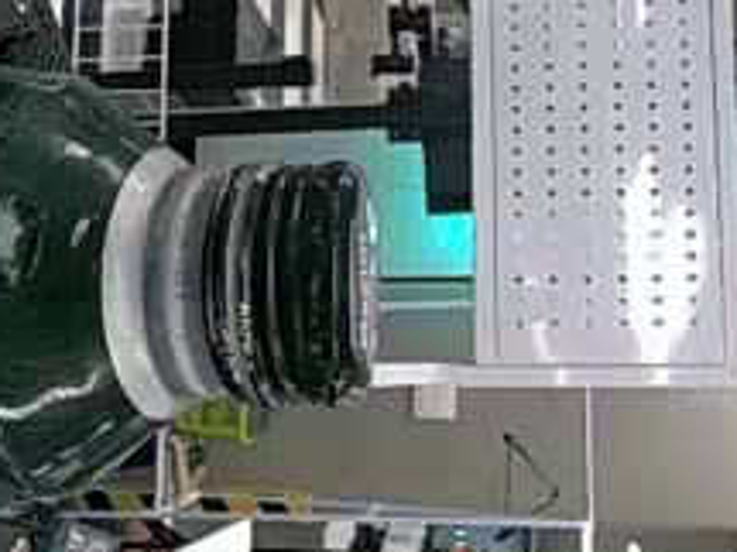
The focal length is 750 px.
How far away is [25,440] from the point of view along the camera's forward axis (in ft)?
0.334

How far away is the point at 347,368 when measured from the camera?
0.351ft

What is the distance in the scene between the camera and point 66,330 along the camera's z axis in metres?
0.100

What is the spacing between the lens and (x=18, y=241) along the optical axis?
0.319 feet

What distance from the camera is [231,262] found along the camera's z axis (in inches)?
4.12

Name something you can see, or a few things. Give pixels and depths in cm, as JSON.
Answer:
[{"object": "green bottle", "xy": [70, 279], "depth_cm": 10.0}]

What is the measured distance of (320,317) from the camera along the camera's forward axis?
10.4 centimetres

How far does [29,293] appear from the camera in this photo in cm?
9.8

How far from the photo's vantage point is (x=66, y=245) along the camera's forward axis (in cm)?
10.0
